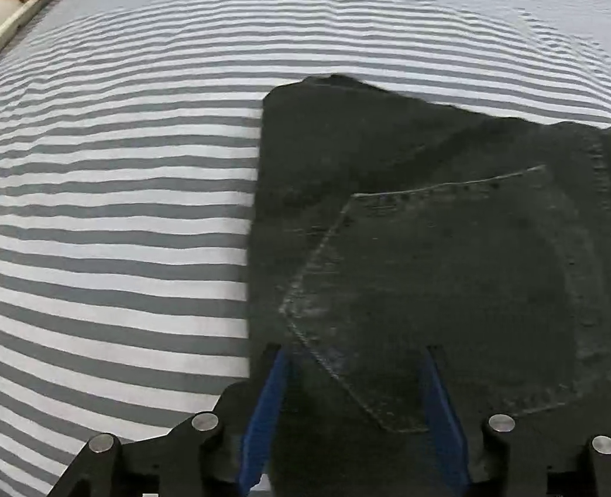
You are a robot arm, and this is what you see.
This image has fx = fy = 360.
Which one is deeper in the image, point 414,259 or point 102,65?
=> point 102,65
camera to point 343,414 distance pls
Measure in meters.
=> 0.122 meters
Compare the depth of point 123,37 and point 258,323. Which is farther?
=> point 123,37
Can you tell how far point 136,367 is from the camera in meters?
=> 0.141 meters
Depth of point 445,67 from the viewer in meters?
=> 0.248 meters
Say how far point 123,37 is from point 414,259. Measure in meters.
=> 0.363 meters
